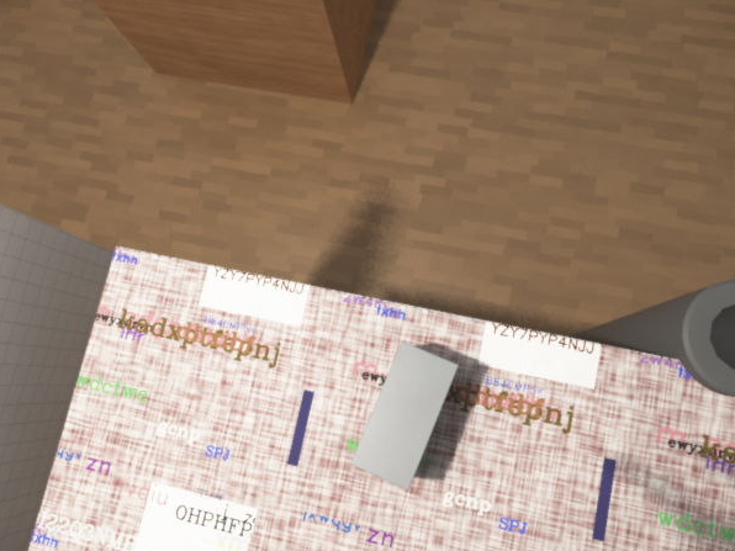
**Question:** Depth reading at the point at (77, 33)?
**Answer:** 169.0 cm

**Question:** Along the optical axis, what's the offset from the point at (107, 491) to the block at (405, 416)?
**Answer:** -7.4 cm

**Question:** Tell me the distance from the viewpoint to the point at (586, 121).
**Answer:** 148.4 cm

